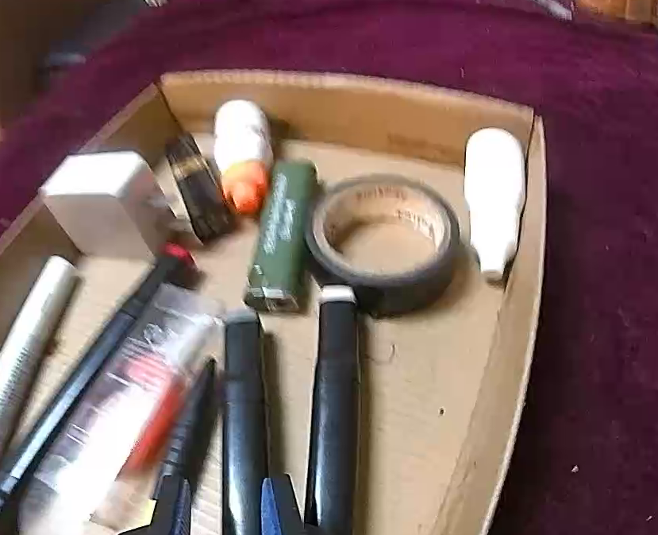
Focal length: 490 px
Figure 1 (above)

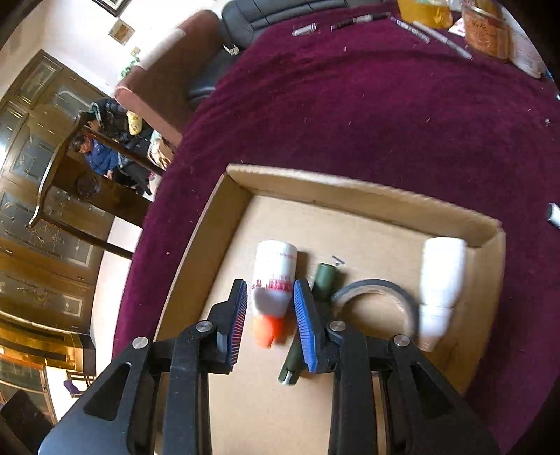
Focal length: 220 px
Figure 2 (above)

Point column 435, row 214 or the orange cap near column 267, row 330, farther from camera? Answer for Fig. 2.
the orange cap near column 267, row 330
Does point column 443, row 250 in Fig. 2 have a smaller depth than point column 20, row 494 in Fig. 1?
yes
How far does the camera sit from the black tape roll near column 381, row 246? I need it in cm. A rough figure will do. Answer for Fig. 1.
approx. 19cm
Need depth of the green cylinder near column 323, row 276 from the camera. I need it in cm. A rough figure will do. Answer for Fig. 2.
approx. 13cm
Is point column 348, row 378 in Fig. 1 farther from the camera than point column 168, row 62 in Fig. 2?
no
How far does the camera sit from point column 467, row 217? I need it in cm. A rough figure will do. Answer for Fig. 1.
approx. 20cm
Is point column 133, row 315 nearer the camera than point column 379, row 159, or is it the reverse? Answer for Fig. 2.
point column 379, row 159
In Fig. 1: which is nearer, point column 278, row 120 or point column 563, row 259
point column 563, row 259
